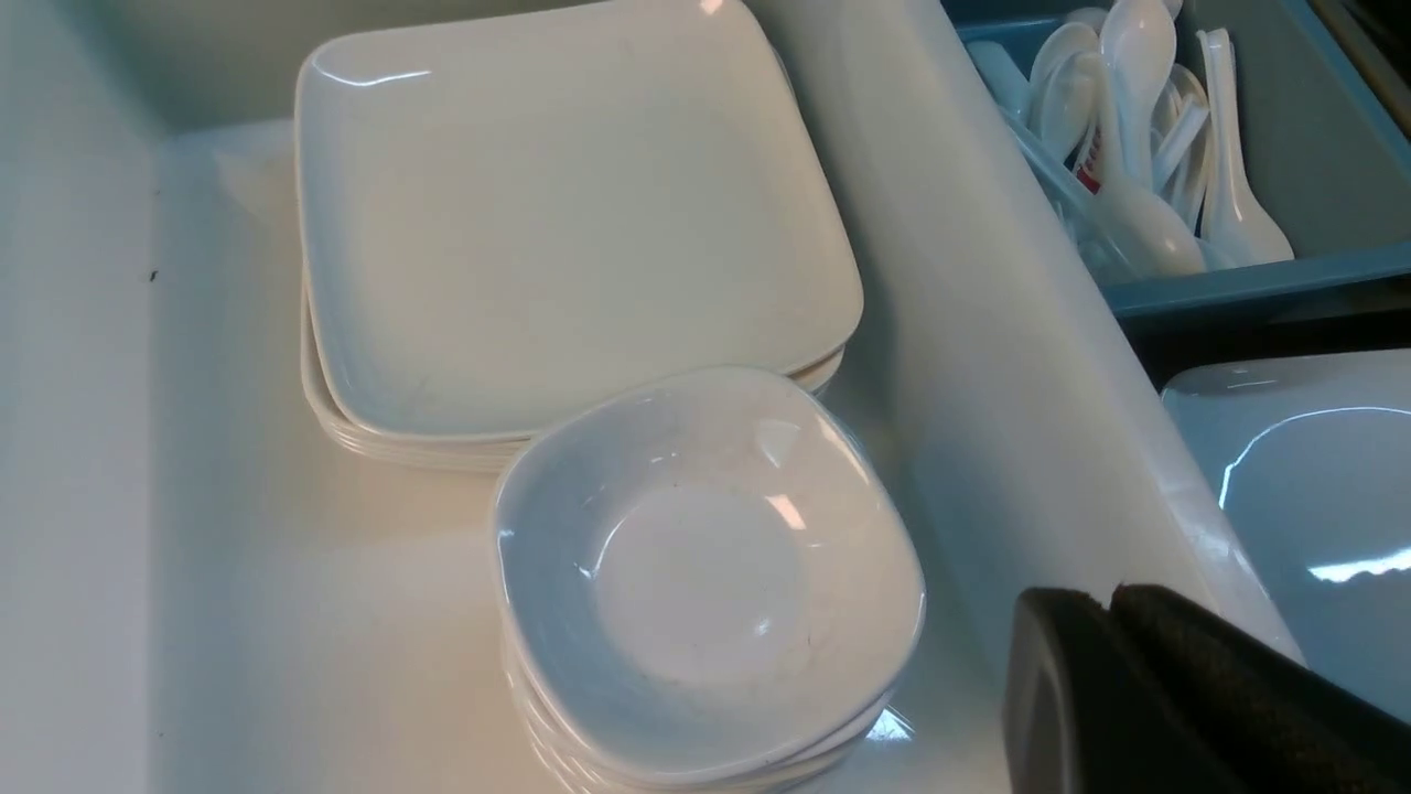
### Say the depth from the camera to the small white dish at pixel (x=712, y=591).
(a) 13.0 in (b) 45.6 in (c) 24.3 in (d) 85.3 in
(a)

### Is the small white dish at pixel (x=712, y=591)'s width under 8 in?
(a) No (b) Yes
(b)

